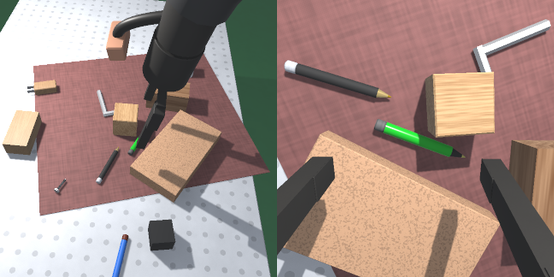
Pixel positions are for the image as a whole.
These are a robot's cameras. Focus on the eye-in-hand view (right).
Determine the lateral and vertical displacement of the end effector required to align it with the hex key at column 507, row 42 in the gripper frame. Measure in cm.

right by 8 centimeters, up by 7 centimeters

What lateral offset separates the cube at column 460, row 104 from the gripper's fingertips, in cm?

right by 4 centimeters

Along the gripper's pointing direction, would the box at column 389, row 219 lie beyond a 7.5 centimeters advance? (Y/N)

N

fingers to the block at column 551, row 182 how far
Measure in cm.

roughly 13 centimeters

In this picture, the box at column 389, row 219 is left of the gripper or right?

left

Tool frame: the box at column 389, row 219's up/down offset from the tool axis, in cm?

down by 7 centimeters

